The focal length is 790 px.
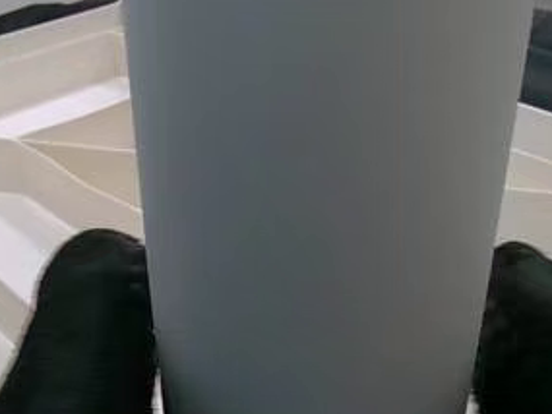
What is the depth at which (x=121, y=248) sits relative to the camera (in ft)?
0.289

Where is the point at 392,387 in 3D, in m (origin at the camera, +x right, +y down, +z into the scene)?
(0.011, 0.017, 0.073)

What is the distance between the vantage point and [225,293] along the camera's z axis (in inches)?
2.74

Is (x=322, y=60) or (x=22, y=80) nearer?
(x=322, y=60)

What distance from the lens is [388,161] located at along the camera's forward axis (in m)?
0.064

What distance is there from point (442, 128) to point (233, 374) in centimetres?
2.9

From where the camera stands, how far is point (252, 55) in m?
0.061

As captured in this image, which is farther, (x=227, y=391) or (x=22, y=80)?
(x=22, y=80)

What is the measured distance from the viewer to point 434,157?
0.215 feet

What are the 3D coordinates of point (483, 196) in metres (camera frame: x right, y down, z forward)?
(0.018, -0.001, 0.070)

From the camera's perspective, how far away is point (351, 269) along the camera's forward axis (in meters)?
0.067

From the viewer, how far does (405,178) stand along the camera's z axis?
0.214 ft

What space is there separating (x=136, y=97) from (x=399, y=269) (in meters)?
0.028

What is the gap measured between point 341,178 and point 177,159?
0.014 m

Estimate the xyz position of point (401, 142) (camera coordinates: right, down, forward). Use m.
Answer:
(0.010, -0.005, 0.064)

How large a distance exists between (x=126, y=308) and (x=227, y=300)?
0.60 inches

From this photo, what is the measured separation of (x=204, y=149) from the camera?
0.065 metres

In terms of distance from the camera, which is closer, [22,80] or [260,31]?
[260,31]

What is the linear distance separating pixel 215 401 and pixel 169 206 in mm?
20

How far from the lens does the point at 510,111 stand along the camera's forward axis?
0.228 ft
